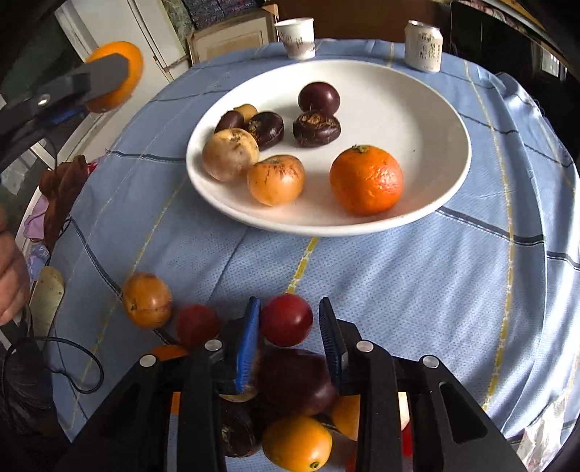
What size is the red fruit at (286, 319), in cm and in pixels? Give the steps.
True size ~ 2.9 cm
Endpoints: (267, 340), (305, 301)
Size in pixels = sqrt((305 - 267)**2 + (340 - 301)**2) = 54 px
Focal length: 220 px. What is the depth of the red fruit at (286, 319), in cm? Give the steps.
Depth = focal length * true size / size in pixels = 220 * 2.9 / 54 = 11.8 cm
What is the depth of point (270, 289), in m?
0.145
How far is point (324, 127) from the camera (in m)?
0.162
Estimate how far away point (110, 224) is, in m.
0.226
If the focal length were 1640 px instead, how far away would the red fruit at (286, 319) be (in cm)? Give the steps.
Depth = focal length * true size / size in pixels = 1640 * 2.9 / 54 = 88.1 cm
